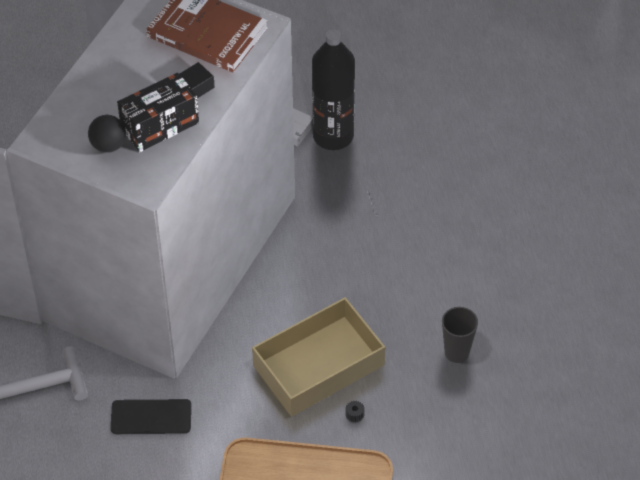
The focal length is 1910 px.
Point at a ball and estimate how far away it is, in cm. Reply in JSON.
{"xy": [106, 133], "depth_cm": 330.5}
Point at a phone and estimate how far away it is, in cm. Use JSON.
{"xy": [151, 416], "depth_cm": 364.6}
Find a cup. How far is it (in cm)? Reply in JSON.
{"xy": [458, 333], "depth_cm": 372.8}
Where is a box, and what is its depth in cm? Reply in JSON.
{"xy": [158, 111], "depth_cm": 331.3}
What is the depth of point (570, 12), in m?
4.279
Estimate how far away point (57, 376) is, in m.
3.681
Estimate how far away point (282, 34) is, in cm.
352.9
